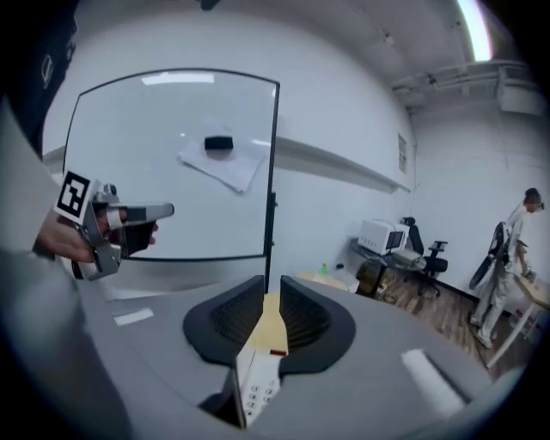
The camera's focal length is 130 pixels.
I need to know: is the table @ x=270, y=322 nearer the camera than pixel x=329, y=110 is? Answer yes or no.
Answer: Yes.
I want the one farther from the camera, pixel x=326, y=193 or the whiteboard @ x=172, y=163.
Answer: pixel x=326, y=193
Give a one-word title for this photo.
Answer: Workspace
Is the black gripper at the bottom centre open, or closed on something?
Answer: Closed on something
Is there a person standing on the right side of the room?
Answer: Yes, a person is standing on the right side of the room.
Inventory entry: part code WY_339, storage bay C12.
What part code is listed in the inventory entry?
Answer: The part code listed is WY_339.
